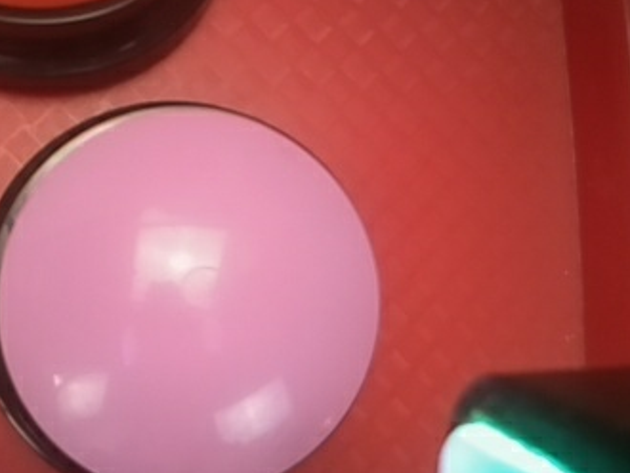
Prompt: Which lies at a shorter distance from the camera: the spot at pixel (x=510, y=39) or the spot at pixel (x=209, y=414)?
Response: the spot at pixel (x=209, y=414)

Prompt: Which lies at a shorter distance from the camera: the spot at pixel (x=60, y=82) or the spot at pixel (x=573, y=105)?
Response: the spot at pixel (x=60, y=82)

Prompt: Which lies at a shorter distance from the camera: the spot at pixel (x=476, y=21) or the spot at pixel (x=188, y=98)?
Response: the spot at pixel (x=188, y=98)

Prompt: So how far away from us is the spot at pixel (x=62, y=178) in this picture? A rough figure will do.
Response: around 0.10 m

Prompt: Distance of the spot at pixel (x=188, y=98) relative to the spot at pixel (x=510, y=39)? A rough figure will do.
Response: around 0.09 m

